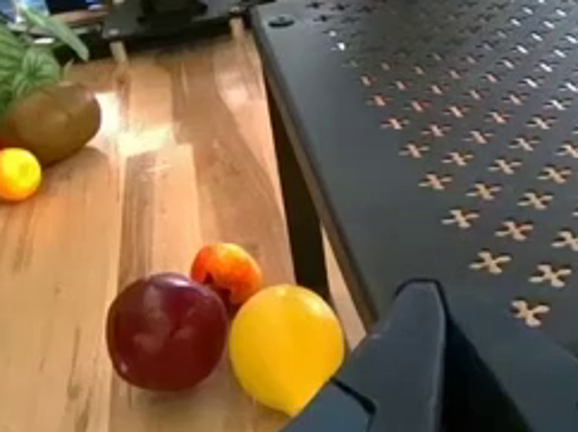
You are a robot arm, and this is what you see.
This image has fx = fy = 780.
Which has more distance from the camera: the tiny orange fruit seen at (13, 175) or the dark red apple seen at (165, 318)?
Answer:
the tiny orange fruit
